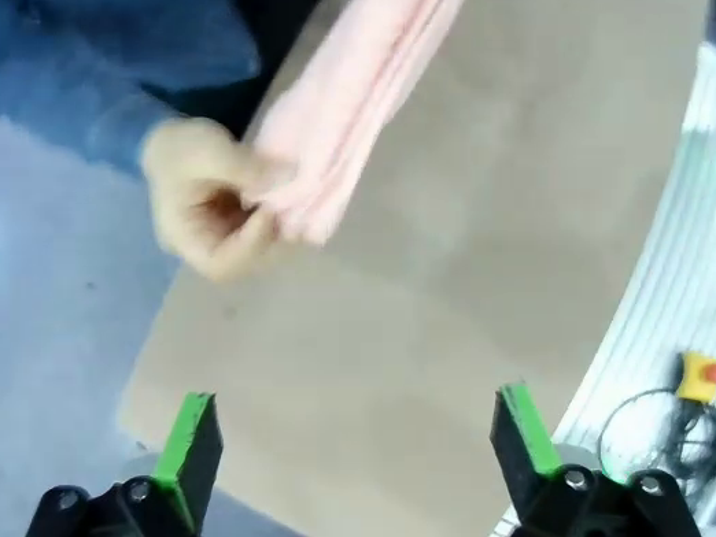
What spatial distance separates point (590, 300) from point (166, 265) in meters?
1.39

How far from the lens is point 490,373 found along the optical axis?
0.67 m

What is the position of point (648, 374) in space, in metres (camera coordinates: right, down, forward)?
(0.519, 0.192, 0.775)

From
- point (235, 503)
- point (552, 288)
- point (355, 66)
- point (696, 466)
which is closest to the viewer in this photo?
point (355, 66)

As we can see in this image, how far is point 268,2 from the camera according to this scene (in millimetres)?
604

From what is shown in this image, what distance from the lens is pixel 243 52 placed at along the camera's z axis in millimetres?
617

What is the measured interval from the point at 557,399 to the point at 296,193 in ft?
1.64

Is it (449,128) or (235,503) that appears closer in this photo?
(449,128)

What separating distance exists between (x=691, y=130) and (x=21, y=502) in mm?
2618

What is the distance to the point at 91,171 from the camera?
1675 millimetres

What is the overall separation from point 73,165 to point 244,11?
1468 millimetres

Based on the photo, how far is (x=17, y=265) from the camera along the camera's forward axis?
169.2 centimetres

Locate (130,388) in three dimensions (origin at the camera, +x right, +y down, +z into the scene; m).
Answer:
(-0.354, 0.188, 0.708)

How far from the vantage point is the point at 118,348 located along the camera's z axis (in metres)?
1.63

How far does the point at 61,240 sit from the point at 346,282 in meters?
1.50

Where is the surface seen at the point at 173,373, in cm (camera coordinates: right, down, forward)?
(-27.7, 15.8, 70.3)

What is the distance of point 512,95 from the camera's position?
0.68 m

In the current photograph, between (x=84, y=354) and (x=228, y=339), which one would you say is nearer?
(x=228, y=339)

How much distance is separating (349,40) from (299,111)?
0.211 ft

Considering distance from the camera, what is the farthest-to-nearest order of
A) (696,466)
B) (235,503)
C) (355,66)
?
(235,503) > (696,466) > (355,66)

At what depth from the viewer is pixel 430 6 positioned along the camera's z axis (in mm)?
323

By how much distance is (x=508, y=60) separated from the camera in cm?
67.8
